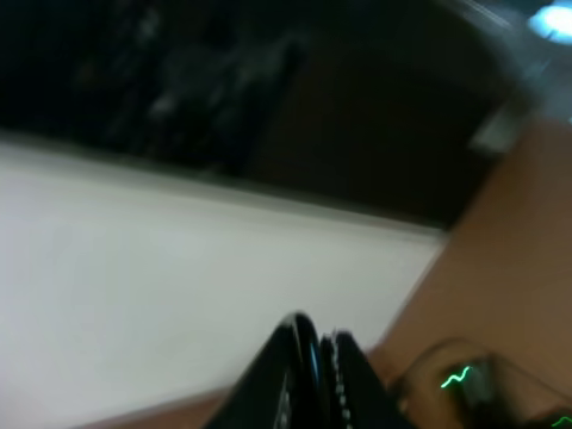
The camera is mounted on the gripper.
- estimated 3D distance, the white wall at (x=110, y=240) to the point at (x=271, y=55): 27.9 cm
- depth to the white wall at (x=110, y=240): 43.8 cm
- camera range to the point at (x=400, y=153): 71.2 cm
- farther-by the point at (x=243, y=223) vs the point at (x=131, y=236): 9.7 cm
